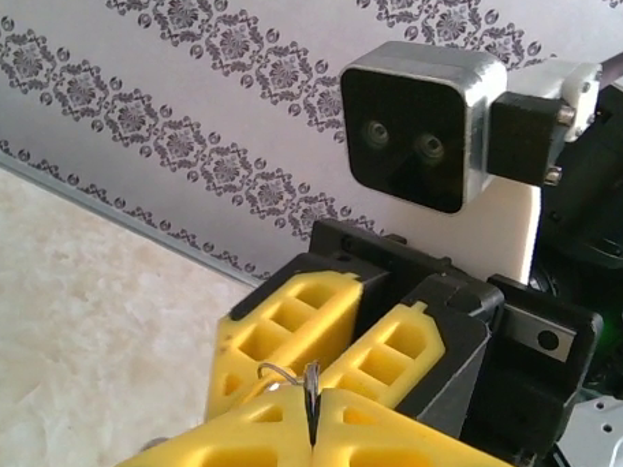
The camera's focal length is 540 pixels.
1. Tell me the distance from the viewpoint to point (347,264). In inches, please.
6.8
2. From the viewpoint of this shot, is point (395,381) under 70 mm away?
no
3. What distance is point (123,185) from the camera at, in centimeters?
63.5
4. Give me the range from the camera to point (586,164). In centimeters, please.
20.0
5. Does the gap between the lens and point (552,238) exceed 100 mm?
yes
